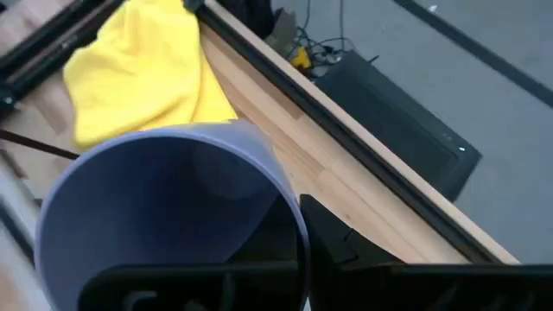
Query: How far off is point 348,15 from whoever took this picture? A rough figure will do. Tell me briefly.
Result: The image puts point 348,15 at a depth of 147 cm.
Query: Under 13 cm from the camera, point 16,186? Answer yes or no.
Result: no
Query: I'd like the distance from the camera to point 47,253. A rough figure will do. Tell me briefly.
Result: In camera coordinates, point 47,253 has a depth of 8 cm.
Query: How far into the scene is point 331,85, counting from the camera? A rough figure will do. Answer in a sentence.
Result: Seen from the camera, point 331,85 lies at a depth of 81 cm.
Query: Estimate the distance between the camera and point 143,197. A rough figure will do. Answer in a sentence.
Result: The estimated depth of point 143,197 from the camera is 13 cm.
